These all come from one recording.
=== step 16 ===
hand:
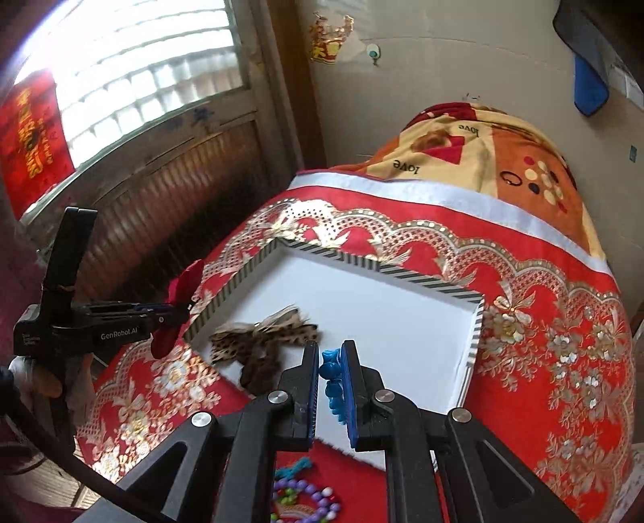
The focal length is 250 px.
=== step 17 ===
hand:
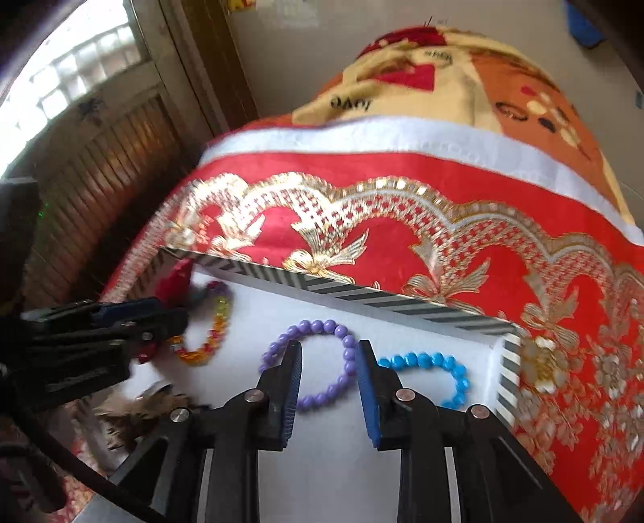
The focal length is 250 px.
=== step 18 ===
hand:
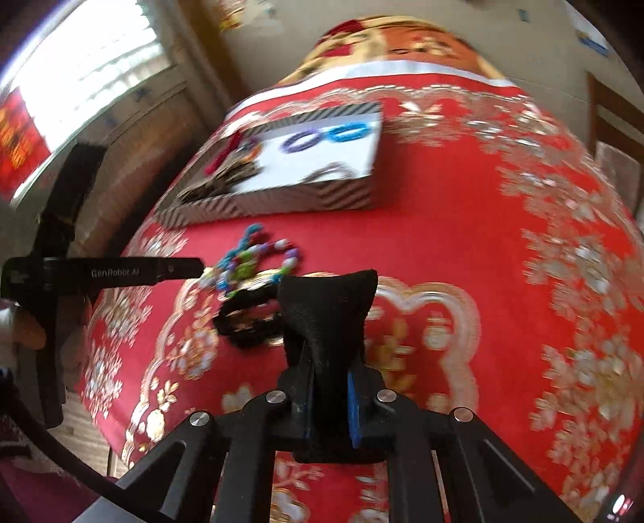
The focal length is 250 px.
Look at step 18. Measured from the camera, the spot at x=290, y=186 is 21.4 centimetres away.
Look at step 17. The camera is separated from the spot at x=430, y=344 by 15.6 centimetres.
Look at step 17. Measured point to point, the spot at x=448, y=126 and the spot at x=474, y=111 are 5.7 centimetres apart.
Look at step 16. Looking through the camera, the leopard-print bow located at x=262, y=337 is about 28.8 centimetres away.
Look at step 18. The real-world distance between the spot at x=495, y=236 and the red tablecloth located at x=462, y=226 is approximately 3.1 centimetres.
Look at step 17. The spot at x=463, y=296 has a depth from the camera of 17.5 centimetres.
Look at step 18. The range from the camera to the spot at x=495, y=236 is 16.7 centimetres.
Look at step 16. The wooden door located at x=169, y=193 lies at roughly 44.9 centimetres from the camera.
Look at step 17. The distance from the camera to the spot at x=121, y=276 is 27.8 centimetres.
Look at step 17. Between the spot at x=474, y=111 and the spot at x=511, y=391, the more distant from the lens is the spot at x=474, y=111.
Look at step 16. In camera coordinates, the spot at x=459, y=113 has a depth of 44.4 centimetres.
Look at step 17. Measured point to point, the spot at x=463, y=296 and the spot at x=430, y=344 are 5.3 centimetres apart.
